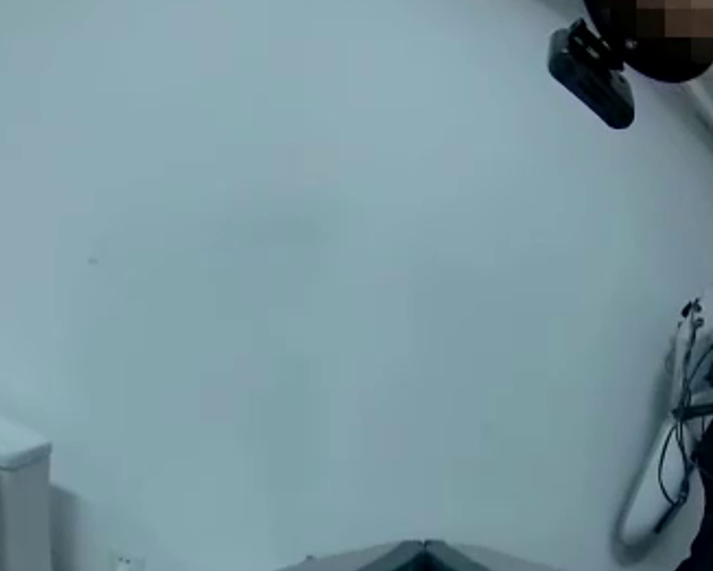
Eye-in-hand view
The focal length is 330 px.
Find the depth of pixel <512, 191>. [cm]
Approximately 80.2 centimeters.
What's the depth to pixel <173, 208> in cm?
Somewhere near 67.5 centimeters.
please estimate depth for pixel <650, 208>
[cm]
The depth is 90.8 centimeters.
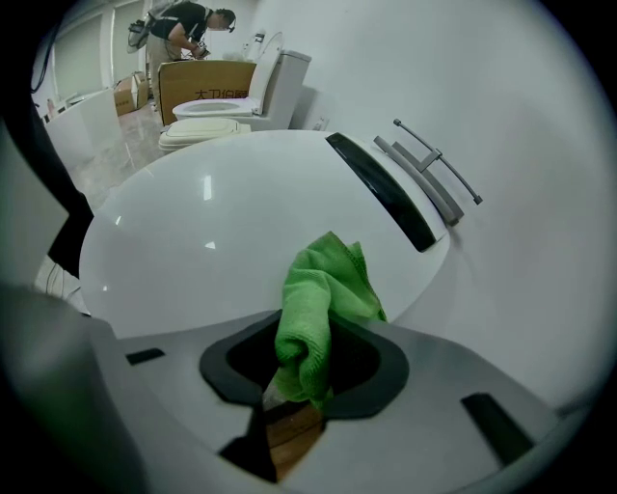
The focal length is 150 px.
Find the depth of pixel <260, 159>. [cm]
Approximately 20.0 centimeters.
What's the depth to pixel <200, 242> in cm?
Somewhere near 11.9 centimeters.
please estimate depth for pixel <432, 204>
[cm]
The depth is 24.7 centimeters.
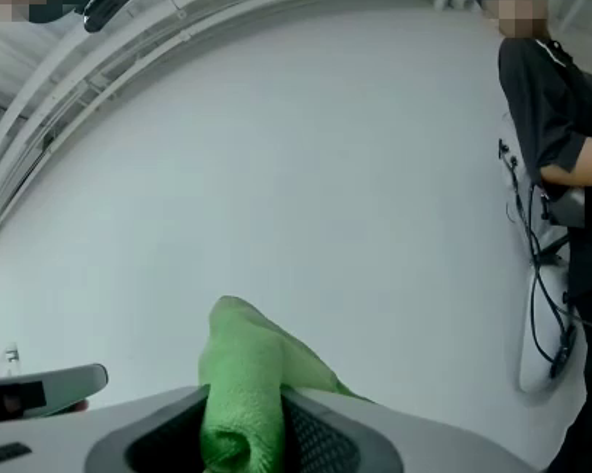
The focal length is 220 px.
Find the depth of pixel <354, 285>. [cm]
Approximately 62.9 centimeters.
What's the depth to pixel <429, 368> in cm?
Somewhere near 53.6 centimeters.
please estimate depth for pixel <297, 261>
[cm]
The depth is 67.0 centimeters.
